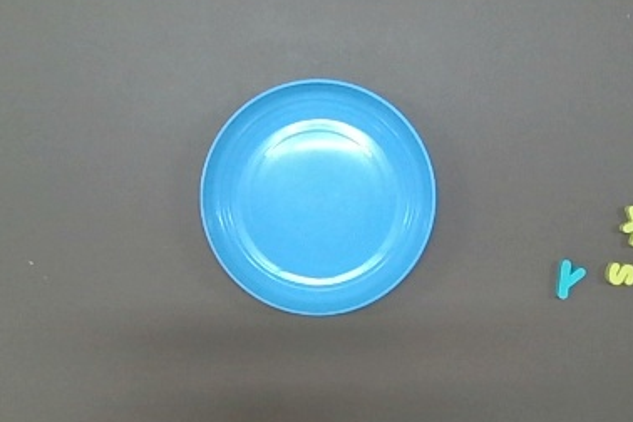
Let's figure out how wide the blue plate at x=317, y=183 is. 19.6 centimeters.
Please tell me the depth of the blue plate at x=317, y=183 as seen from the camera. 55.9 centimeters.
